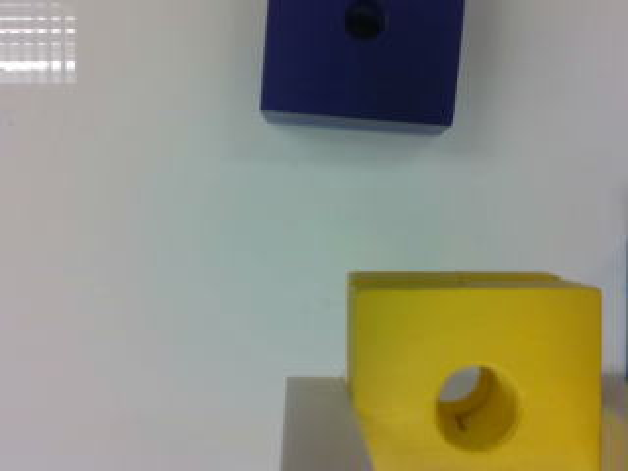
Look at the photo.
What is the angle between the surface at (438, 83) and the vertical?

89°

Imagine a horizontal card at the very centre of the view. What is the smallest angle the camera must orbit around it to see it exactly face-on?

2°

